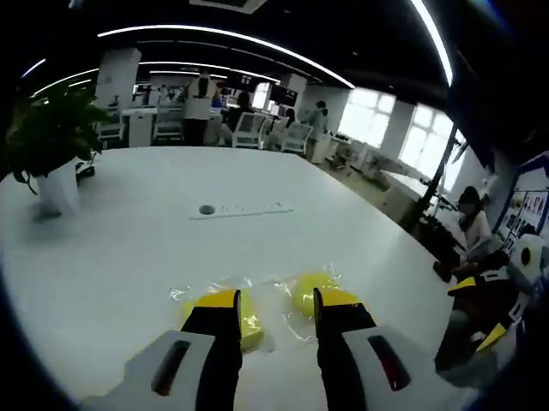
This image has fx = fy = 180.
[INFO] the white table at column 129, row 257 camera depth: 9 in
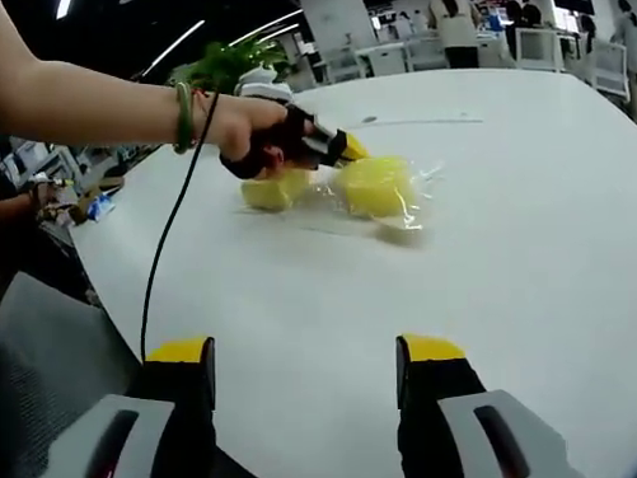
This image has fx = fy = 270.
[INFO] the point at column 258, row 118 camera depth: 10 in
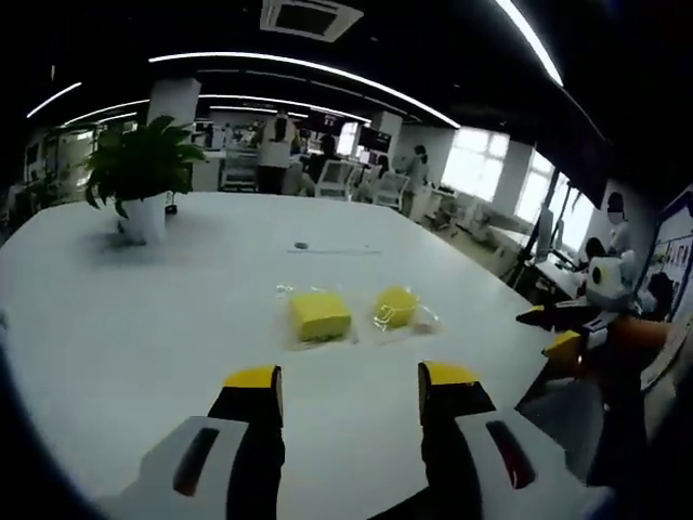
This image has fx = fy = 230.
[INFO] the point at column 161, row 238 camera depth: 19 in
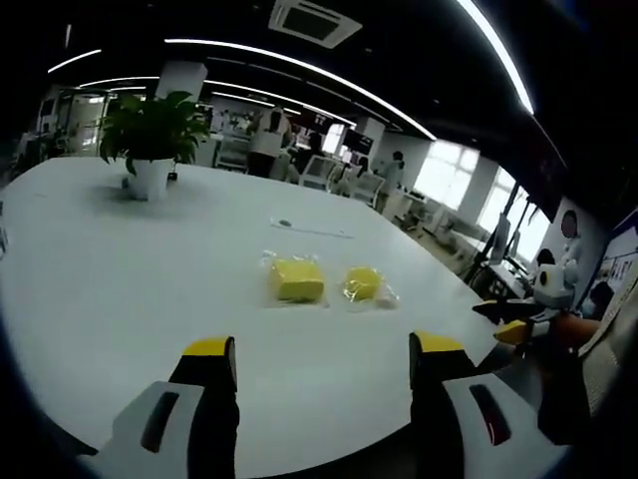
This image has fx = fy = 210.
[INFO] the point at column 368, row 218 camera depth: 43 in
